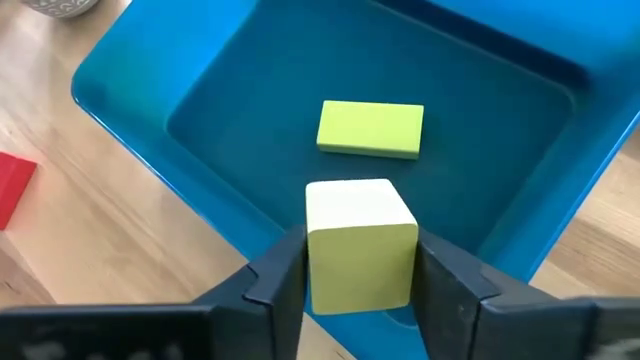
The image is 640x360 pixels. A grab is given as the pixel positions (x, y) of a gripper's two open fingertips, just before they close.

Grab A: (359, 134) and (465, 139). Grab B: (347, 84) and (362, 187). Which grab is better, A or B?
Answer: B

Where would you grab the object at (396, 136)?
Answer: [[365, 173], [375, 96]]

